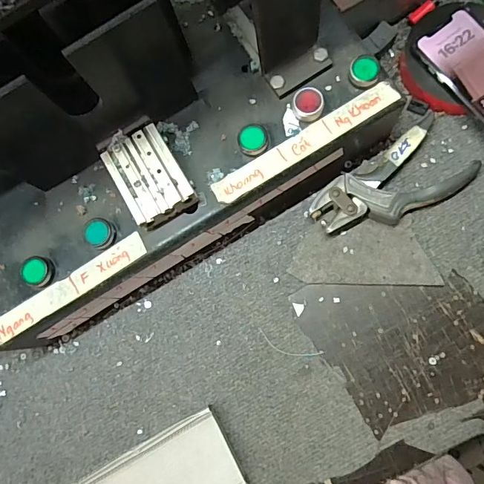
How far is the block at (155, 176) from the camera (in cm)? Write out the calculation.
Edge pixels: (118, 133), (166, 221)
Real size across the line of sight ≈ 9.4 cm
Size in the image = √((166 − 118)² + (221 − 133)²) = 100 px
Focal length ≈ 420 px
Depth = focal length × real size ÷ size in the image = 420 × 9.4 ÷ 100 = 39.5 cm
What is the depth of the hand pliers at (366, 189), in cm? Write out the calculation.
Edge pixels: (308, 209), (432, 122)
Real size across the line of sight ≈ 15.9 cm
Size in the image = √((432 − 308)² + (209 − 122)²) = 151 px
Depth = focal length × real size ÷ size in the image = 420 × 15.9 ÷ 151 = 44.2 cm
